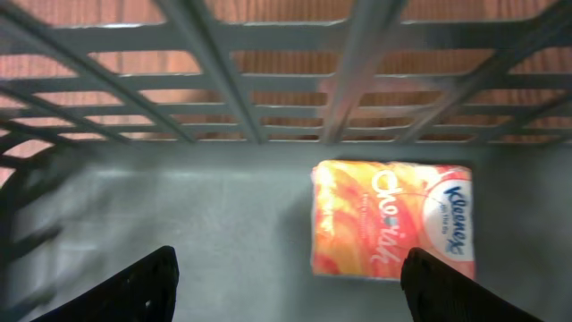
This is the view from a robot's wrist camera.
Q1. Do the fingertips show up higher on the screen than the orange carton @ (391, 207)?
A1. No.

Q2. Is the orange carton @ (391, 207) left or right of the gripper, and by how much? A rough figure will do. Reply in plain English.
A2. For the fingers to line up with the orange carton, the hand should shift 46 mm right.

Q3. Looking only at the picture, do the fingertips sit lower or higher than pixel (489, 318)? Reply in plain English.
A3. In the picture, the fingertips appear higher than pixel (489, 318).

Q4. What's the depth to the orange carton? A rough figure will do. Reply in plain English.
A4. The orange carton has a depth from the camera of 126 mm.

